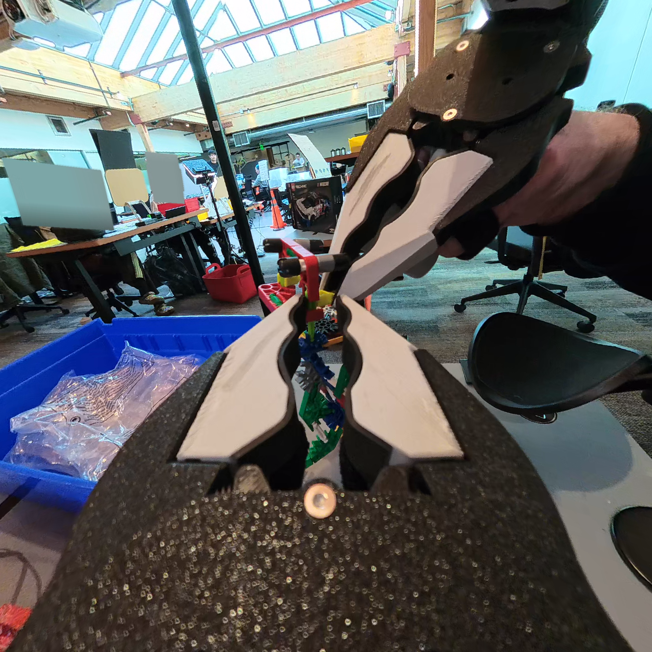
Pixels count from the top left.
Pixel <542, 195> has a depth from the camera of 15.9 cm.
The photo places pixel <237, 243> at a depth of 400.1 cm.
The scene depth at pixel <13, 618> is 19.1 cm.
Relative to the camera, pixel <528, 382> sits at a depth of 21.7 cm.
